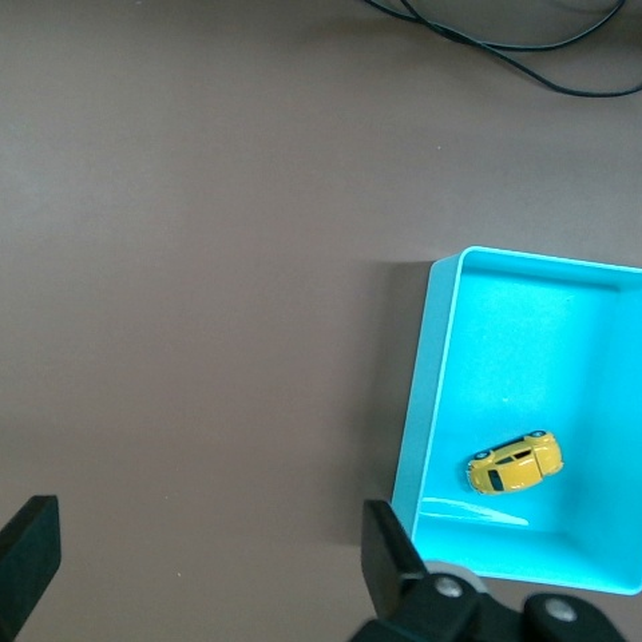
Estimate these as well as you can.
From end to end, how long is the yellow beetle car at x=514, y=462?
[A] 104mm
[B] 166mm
A

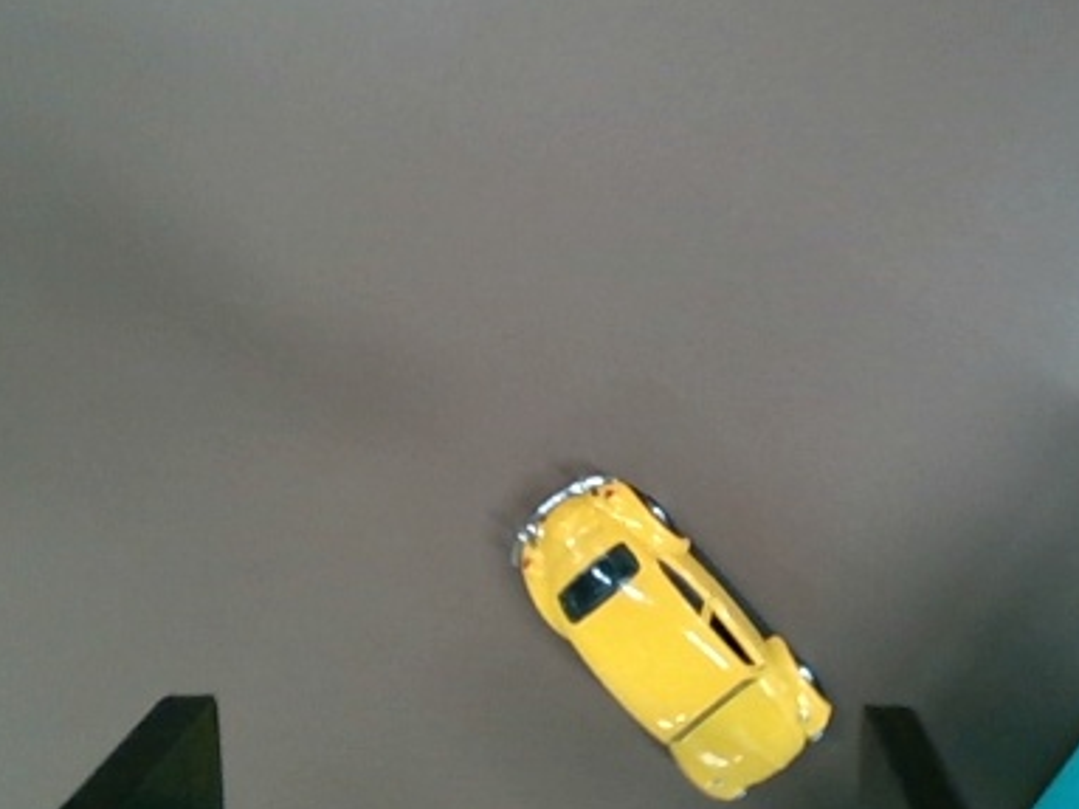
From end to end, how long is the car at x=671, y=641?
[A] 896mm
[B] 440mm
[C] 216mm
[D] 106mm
D

